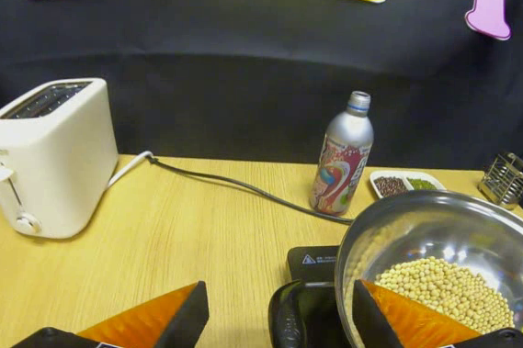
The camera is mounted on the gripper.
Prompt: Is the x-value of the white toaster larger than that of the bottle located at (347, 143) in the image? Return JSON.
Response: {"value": "no"}

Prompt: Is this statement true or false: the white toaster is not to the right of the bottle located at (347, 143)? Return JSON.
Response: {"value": "true"}

